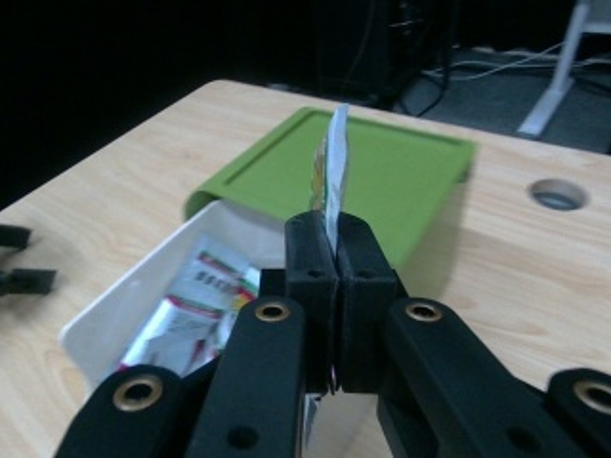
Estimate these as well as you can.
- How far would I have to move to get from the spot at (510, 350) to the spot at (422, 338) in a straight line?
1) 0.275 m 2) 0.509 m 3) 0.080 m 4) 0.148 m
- 1)
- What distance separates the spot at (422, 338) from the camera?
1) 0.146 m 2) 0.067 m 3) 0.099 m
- 2)
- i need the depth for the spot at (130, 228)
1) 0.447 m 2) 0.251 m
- 1)
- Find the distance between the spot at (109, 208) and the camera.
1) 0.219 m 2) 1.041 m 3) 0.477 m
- 3)
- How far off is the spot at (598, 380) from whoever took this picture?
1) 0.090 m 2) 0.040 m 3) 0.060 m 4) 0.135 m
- 3)
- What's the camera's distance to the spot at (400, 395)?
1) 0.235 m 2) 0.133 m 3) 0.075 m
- 3)
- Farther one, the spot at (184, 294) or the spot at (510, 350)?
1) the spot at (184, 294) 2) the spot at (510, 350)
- 2)
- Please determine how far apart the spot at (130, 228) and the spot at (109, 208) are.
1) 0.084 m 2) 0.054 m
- 2)
